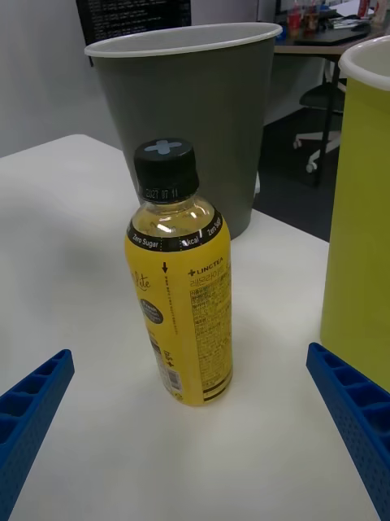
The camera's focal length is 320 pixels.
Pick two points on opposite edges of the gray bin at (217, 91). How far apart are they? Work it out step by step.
Physical span ≈ 17.1 cm
Opposite edges: (109, 107), (261, 132)
Span in the image = √((261 - 109)² + (132 - 107)²) = 154 px
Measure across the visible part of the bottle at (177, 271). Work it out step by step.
Physical span ≈ 5.8 cm
Opposite edges: (130, 273), (230, 270)
Span in the image = √((230 - 130)² + (273 - 270)²) = 100 px
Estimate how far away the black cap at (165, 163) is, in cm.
16.2
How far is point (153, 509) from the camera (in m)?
0.216
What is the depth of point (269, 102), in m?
2.675
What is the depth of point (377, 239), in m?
0.176
